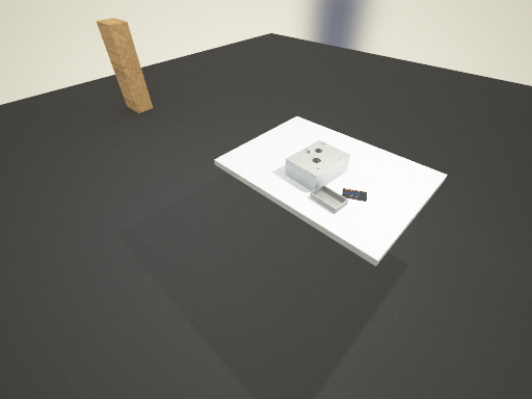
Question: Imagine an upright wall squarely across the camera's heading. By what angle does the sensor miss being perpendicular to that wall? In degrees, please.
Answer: 48

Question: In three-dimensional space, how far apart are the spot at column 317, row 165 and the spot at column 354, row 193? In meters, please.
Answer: 0.170

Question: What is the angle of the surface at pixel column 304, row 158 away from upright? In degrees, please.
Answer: 90

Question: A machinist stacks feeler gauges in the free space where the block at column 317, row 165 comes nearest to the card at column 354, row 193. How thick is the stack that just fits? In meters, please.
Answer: 0.055

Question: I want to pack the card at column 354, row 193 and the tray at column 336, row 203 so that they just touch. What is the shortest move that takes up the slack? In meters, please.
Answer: 0.016

